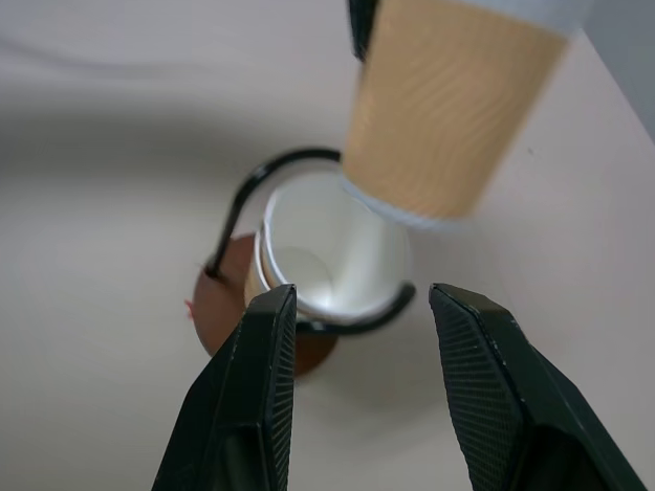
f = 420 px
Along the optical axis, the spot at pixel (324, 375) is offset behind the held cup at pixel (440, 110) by 14.9 cm.
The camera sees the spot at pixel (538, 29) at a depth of 11.4 cm.
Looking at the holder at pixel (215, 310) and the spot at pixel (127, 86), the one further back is the spot at pixel (127, 86).
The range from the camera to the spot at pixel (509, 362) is 6.7 cm.
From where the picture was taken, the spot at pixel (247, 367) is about 6.7 cm away.
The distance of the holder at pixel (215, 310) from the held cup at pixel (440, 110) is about 19.6 cm.
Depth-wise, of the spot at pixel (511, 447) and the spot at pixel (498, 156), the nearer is the spot at pixel (511, 447).
